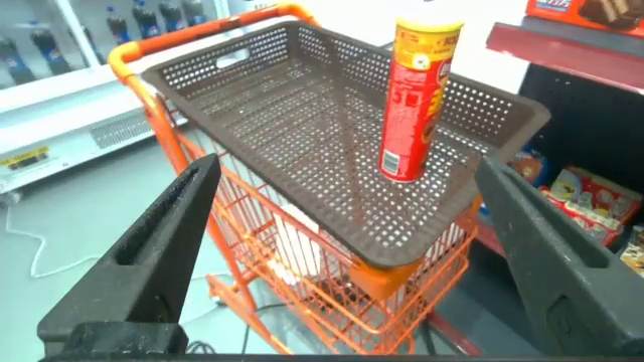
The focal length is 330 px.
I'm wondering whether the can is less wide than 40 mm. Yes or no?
No
